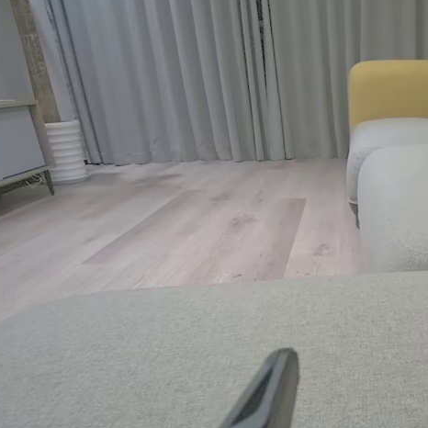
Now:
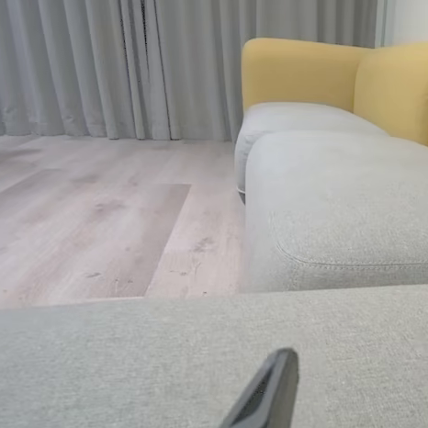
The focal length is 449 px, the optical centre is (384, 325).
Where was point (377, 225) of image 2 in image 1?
out of view
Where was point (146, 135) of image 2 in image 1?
[265, 157]
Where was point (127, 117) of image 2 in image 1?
[249, 141]
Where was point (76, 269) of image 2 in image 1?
[223, 271]
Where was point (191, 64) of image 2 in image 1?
[303, 90]
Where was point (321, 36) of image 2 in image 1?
[419, 53]
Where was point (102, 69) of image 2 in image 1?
[229, 101]
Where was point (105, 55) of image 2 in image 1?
[231, 88]
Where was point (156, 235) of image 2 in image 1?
[282, 242]
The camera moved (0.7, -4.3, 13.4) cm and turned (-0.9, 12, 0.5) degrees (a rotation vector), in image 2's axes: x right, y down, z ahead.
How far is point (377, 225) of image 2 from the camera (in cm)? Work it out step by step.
Match in image 1: out of view, so can't triangulate
Estimated depth ≈ 58.5 cm
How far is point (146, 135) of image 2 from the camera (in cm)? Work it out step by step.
Match in image 1: (265, 157)
Lens distortion: too large to triangulate
Estimated depth ≈ 313.5 cm
